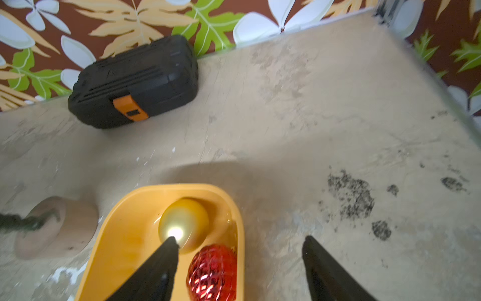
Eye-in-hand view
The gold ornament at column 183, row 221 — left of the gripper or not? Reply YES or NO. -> YES
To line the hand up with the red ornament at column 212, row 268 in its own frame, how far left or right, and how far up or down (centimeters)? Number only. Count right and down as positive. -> -2.7, 7.8
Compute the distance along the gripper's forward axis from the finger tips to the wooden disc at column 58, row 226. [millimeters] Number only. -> 93
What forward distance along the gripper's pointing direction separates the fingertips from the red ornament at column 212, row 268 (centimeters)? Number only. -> 3.4
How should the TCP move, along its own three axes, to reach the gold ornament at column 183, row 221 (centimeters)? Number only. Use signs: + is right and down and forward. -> -6.2, 5.9, 6.9
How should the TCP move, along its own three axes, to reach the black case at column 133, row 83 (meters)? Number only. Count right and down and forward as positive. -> -0.192, -0.052, 0.253
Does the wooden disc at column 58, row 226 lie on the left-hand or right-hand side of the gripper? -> left
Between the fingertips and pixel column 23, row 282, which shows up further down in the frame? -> pixel column 23, row 282
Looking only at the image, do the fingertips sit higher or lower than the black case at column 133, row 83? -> lower
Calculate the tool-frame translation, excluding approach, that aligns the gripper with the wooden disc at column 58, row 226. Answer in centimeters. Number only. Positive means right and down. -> -24.1, 9.6
